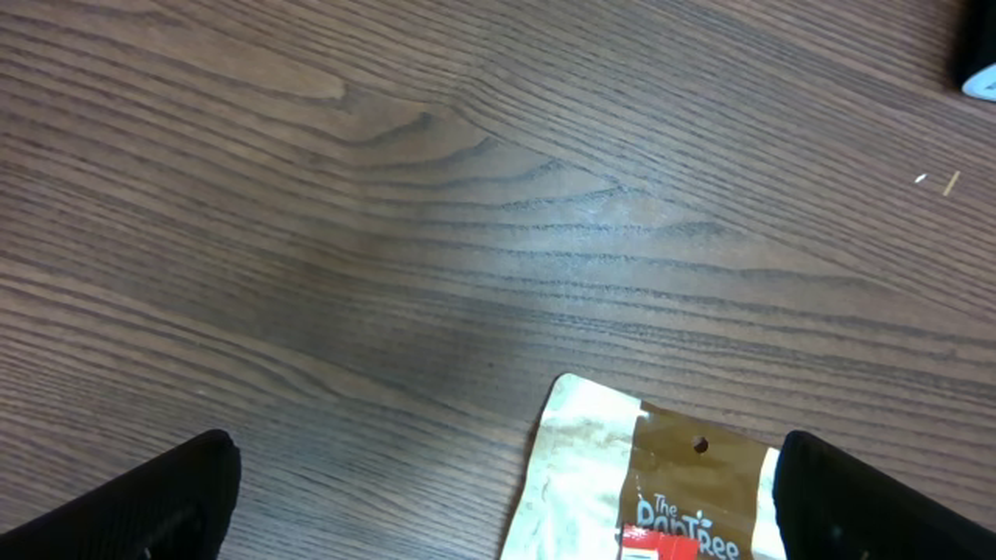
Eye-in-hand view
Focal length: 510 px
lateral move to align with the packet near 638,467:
right: 6.5 cm
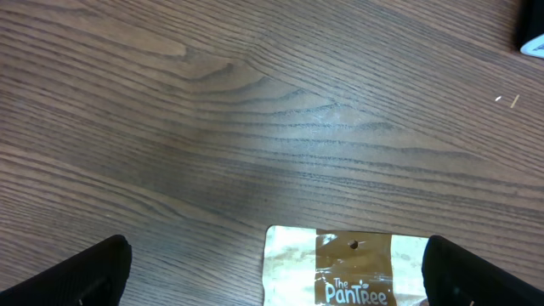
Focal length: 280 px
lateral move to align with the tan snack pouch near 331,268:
right: 5.4 cm
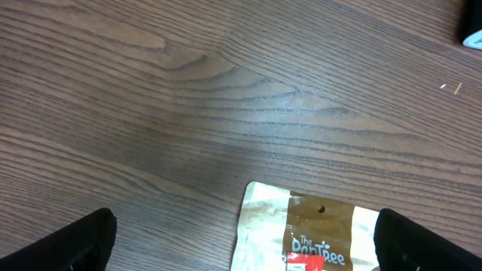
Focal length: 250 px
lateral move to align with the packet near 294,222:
right: 5.3 cm
